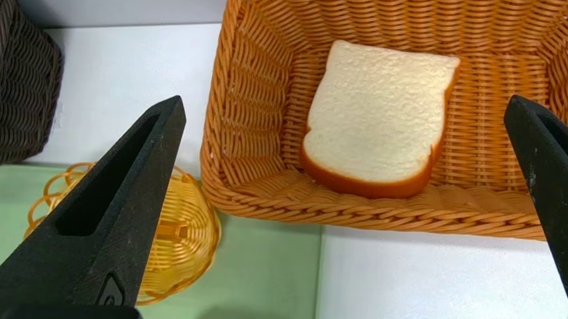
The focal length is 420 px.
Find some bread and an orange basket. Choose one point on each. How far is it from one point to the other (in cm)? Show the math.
Bread: pixel (371, 144), depth ≈ 30.2 cm
Orange basket: pixel (536, 16), depth ≈ 32.5 cm
Offset in the image plane ≈ 16.7 cm
Depth offset = 32.5 − 30.2 = 2.3 cm
Total distance = √(offset in the image plane² + depth offset²) = √(16.7² + 2.3²) = 16.9 cm
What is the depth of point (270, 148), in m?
0.37
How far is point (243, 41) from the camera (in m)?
0.34
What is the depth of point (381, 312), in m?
0.34
